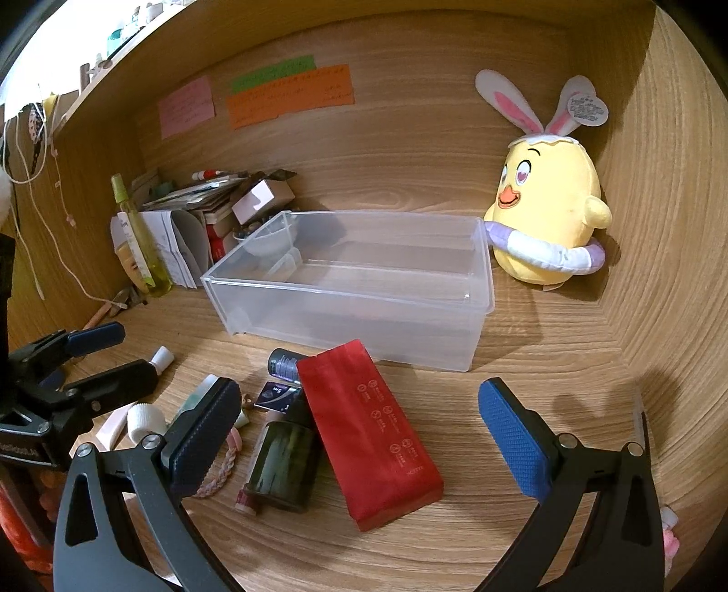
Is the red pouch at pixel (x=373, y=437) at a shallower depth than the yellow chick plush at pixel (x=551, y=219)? Yes
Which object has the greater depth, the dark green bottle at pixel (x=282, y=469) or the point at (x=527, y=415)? The dark green bottle at pixel (x=282, y=469)
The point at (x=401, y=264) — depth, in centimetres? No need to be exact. 35 cm
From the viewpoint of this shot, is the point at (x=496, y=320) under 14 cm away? No
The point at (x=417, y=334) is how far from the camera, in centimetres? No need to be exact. 20 cm
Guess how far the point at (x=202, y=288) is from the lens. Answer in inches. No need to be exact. 15 in
